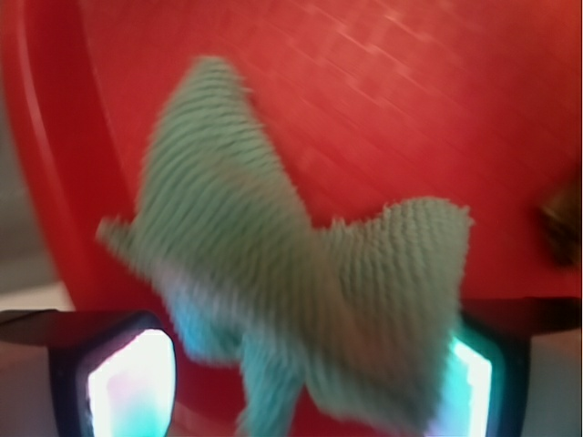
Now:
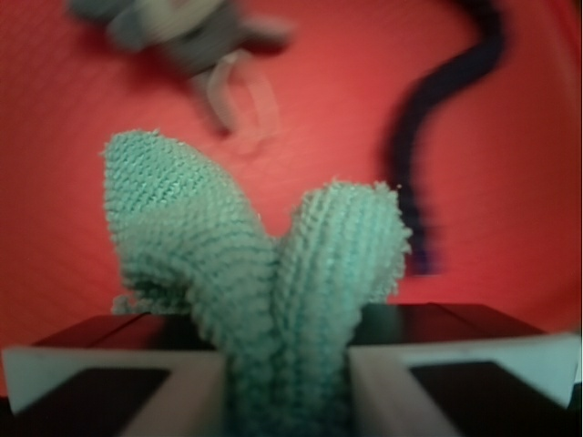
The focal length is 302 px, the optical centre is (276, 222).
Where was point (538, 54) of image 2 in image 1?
out of view
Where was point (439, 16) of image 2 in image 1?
out of view
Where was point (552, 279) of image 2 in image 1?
out of view
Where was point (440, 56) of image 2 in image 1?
out of view
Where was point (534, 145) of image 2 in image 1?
out of view
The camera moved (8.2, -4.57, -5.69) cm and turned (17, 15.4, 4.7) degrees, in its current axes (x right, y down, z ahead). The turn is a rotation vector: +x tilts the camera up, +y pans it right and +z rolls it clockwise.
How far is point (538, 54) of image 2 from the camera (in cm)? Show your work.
Match in image 1: out of view, so can't triangulate
Depth ≈ 17.8 cm
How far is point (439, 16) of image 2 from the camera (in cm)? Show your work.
Match in image 1: out of view, so can't triangulate
Depth ≈ 16.6 cm
